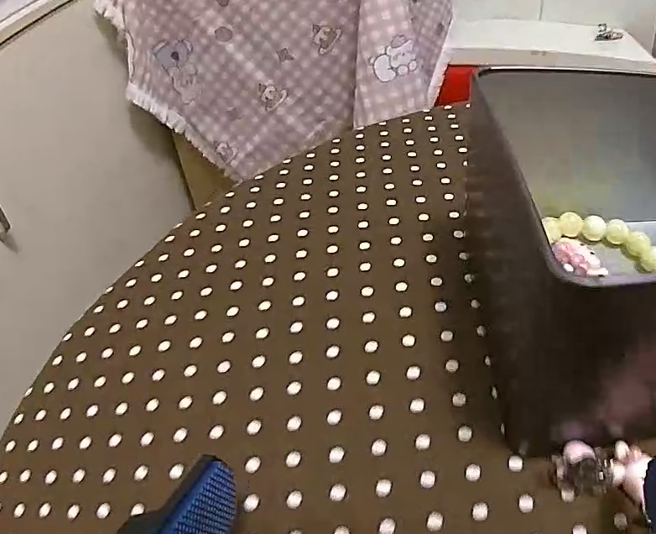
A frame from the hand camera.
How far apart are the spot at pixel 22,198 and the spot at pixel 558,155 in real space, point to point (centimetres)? About 69.0 cm apart.
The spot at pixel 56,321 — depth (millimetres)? 706 mm.
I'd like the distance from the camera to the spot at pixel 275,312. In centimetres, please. It's roughly 17.5 cm from the lens.
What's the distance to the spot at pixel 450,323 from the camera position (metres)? The depth is 0.160 m.
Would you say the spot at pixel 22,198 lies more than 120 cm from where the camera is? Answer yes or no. No.
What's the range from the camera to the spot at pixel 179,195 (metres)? 1.084 m.
